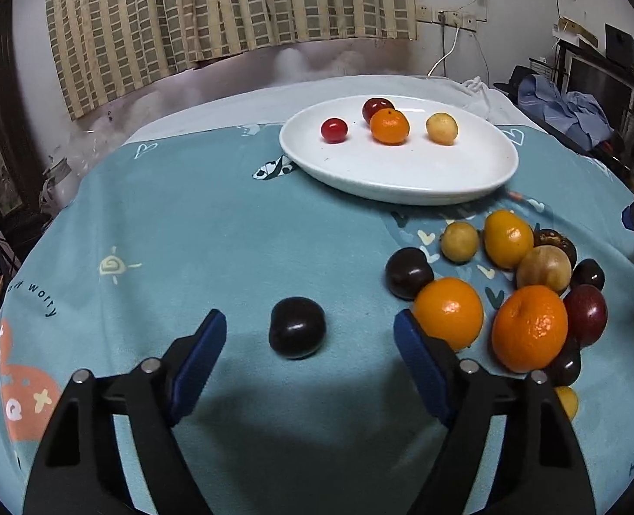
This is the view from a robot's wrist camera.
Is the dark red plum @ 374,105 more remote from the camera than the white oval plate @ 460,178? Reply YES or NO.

YES

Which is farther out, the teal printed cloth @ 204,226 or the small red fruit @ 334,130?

the small red fruit

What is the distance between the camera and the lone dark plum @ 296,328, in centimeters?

about 12.3 centimeters

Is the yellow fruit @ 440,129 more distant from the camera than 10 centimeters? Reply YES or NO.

YES

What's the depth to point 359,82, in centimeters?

about 47.0 centimeters

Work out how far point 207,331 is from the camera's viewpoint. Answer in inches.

about 3.6 inches

